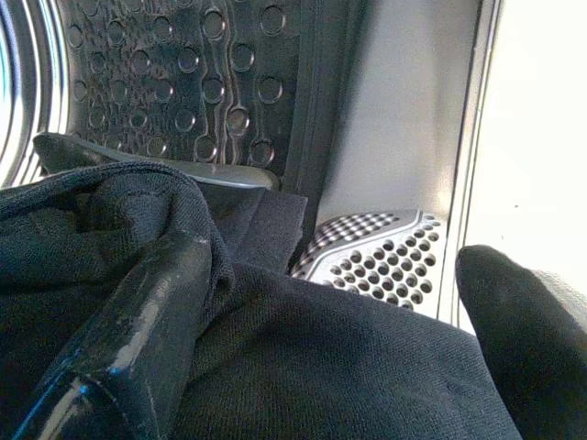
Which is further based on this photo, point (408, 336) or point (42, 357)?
point (408, 336)

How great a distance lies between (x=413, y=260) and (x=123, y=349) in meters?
0.146

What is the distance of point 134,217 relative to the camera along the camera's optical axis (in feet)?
0.320

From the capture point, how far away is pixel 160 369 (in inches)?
2.51

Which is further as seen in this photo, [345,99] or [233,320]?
[345,99]

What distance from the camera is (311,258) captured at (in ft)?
0.529

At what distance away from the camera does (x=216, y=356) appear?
9.7cm

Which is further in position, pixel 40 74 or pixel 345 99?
pixel 40 74

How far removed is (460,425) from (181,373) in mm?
65

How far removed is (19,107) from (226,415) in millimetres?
493

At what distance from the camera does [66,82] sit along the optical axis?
1.383ft

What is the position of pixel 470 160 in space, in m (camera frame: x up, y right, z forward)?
(0.032, 0.090, 0.199)

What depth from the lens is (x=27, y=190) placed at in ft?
0.320

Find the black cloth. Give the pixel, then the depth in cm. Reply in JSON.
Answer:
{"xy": [320, 367], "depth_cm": 9.6}

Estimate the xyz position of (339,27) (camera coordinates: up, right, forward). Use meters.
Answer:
(0.120, 0.024, 0.231)

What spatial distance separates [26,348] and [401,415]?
87 mm

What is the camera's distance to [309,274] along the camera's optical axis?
153 millimetres

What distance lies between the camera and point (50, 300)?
0.301ft
